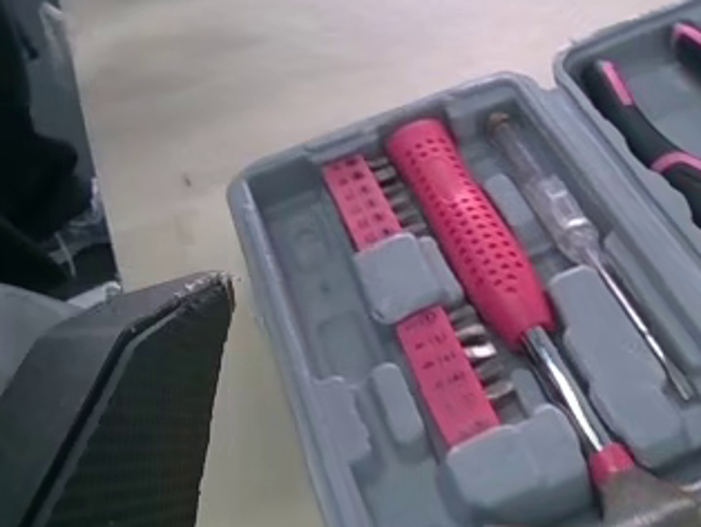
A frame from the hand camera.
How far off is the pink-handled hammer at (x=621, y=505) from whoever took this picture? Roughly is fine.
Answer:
Approximately 22 centimetres
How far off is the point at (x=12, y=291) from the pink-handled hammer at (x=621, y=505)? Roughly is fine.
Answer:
Approximately 32 centimetres
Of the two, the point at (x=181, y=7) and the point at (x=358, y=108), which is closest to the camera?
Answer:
The point at (x=358, y=108)
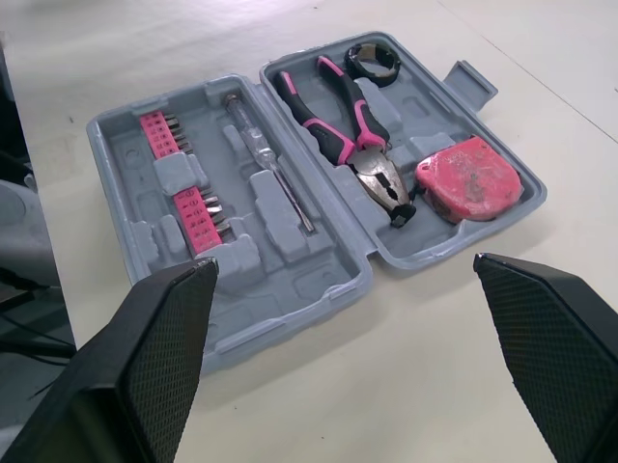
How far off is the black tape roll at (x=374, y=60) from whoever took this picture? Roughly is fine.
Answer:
Approximately 32 centimetres
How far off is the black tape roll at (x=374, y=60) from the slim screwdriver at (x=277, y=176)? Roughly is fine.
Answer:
Approximately 15 centimetres
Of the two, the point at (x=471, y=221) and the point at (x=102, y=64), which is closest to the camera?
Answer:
The point at (x=471, y=221)
